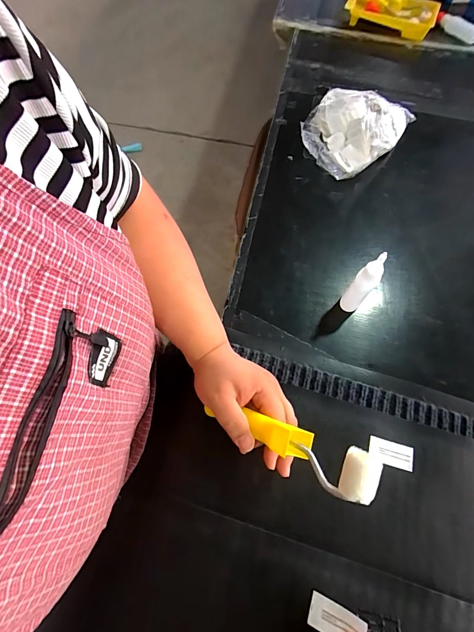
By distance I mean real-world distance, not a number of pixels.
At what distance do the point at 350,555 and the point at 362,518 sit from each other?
36mm

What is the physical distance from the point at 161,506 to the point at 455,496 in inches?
12.77

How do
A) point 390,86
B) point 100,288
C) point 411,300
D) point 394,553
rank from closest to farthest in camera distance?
point 100,288, point 394,553, point 411,300, point 390,86

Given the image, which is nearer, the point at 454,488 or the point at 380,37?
the point at 454,488

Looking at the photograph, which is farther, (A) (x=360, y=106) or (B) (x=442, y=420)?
(A) (x=360, y=106)

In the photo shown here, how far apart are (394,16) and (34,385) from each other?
97.1 centimetres

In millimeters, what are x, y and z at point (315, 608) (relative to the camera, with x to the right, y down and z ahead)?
(74, 272, 308)

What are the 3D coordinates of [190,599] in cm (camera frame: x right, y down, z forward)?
(-4.5, 27.9, 32.7)

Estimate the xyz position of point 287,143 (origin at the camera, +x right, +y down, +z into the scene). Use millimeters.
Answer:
(91, -312, 575)

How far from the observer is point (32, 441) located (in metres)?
0.197

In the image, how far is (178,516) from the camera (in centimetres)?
35.8

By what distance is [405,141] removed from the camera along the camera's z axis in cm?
56.9

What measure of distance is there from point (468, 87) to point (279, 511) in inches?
33.31

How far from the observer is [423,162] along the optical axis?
1.839ft

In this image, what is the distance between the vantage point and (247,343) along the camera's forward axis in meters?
0.440

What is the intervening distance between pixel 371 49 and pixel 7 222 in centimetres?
85.4

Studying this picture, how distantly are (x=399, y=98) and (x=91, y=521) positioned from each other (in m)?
0.832

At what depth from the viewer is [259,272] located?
48.6cm

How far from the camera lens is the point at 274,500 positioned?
35.5cm

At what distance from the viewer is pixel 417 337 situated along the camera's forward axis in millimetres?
450

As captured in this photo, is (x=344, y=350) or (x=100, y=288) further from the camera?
(x=344, y=350)

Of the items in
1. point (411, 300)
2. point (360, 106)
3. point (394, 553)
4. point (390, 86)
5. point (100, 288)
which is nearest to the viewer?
point (100, 288)

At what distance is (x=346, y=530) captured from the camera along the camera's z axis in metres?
0.344
